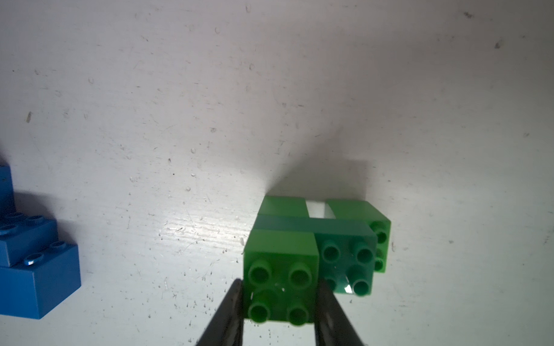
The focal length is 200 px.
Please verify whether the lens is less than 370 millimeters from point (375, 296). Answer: Yes
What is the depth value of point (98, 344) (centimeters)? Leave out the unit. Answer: 19.3
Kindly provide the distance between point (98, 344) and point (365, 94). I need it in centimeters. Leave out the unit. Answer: 31.0
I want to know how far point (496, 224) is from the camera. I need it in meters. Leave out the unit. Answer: 0.162
